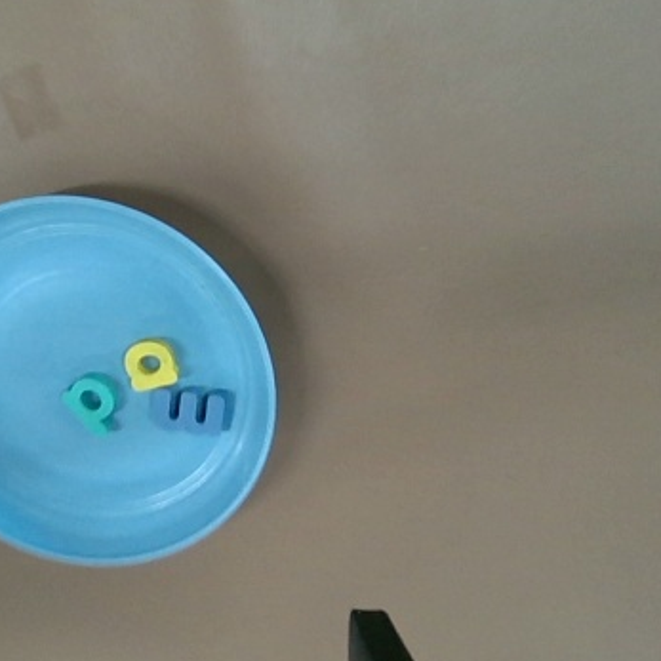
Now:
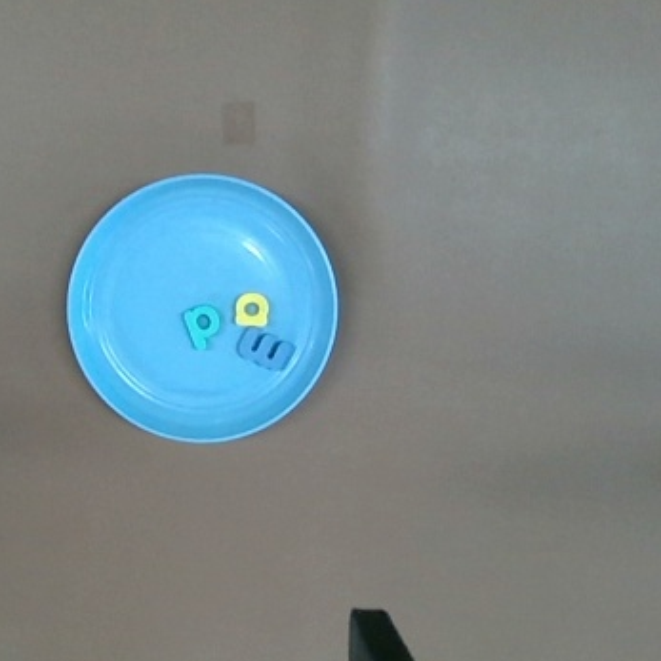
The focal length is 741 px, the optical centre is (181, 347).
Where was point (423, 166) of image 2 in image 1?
[334, 62]
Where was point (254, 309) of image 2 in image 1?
[153, 363]
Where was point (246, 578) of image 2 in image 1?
out of view
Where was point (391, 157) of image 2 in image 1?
[276, 66]
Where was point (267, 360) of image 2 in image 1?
[199, 425]
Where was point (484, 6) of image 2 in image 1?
out of view
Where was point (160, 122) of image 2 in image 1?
out of view
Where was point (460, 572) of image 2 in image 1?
[587, 628]
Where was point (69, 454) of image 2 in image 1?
[2, 594]
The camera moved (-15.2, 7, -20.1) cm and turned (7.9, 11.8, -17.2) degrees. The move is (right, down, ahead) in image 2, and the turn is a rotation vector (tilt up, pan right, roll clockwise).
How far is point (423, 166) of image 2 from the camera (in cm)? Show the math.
Match in image 1: (334, 62)
Lens distortion: small
Without the rotation = (334, 62) rotated by (-7.9, -11.8, 17.2) degrees = (236, 211)
Parallax in x = 236 − 423 = -187 px
Pixels from centre = 236 − 181 = 55 px
Depth = (focal length × move right − pixels from centre × move ahead) ÷ parallax = (741 × (-15.2) − 55 × (-20.1)) ÷ (-187) = (-11263.2 − (-1105.5)) ÷ (-187) = -10157.7 ÷ (-187) = 54.3 cm
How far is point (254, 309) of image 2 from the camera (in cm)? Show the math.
Match in image 1: (153, 363)
Lens distortion: small
Without the rotation = (153, 363) rotated by (-7.9, -11.8, 17.2) degrees = (-22, 434)
Parallax in x = -22 − 254 = -276 px
Pixels from centre = -22 − 181 = -203 px
Depth = (focal length × move right − pixels from centre × move ahead) ÷ parallax = (741 × (-15.2) − (-203) × (-20.1)) ÷ (-276) = (-11263.2 − 4080.3) ÷ (-276) = -15343.5 ÷ (-276) = 55.6 cm
